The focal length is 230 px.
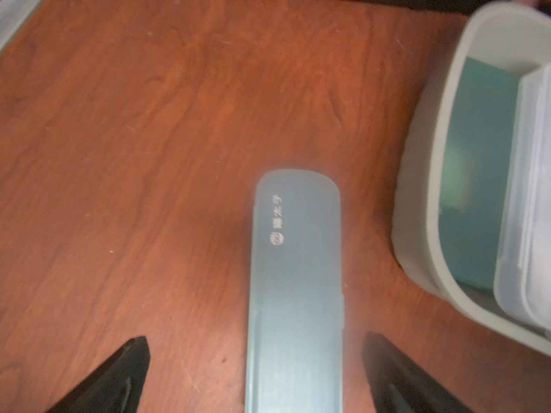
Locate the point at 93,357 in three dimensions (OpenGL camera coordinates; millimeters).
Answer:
(-138, -107, -161)

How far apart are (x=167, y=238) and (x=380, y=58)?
0.907ft

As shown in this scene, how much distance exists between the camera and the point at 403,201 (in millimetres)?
206

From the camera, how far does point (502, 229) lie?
0.221 metres

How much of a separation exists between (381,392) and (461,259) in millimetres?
167

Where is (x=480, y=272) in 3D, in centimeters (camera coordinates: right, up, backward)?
(17.0, -5.2, -20.5)

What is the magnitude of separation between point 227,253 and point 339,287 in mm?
99

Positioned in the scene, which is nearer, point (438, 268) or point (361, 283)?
point (438, 268)

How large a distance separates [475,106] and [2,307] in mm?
431

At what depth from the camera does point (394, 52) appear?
266 millimetres

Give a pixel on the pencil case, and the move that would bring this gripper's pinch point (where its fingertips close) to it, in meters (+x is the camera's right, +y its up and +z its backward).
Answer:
(293, 286), offset (0.022, -0.009, -0.096)

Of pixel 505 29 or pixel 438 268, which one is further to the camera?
pixel 505 29

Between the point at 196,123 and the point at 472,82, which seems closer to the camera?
the point at 196,123

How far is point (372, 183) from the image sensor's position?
23.4 cm

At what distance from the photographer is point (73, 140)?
0.185m

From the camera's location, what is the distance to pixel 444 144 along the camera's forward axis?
0.178 m

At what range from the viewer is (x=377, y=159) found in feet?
0.787

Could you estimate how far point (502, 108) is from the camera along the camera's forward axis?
24.3 cm

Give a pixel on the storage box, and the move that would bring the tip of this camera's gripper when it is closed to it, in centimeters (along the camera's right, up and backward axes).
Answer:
(440, 143), offset (12.6, 9.5, -8.4)
